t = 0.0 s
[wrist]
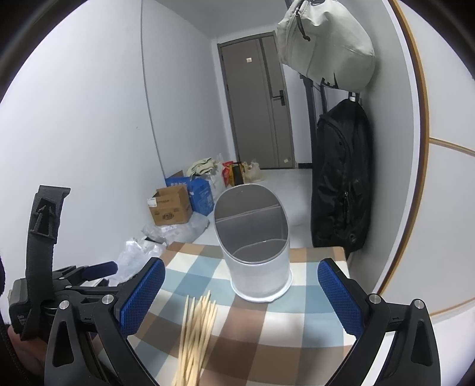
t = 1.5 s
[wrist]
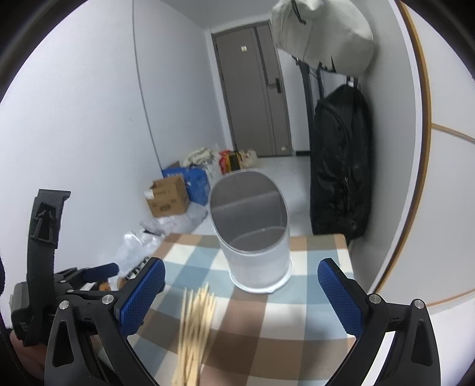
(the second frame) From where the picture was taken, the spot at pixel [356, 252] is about 52.6 centimeters away.
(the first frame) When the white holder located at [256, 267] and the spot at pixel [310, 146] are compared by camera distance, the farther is the spot at pixel [310, 146].
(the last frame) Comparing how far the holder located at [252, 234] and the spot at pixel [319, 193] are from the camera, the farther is the spot at pixel [319, 193].
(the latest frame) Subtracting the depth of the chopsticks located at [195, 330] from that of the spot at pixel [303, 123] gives 191.7 centimeters.
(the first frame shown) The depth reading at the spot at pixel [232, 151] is 263.4 centimeters.
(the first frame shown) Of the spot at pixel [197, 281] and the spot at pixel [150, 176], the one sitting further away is the spot at pixel [150, 176].
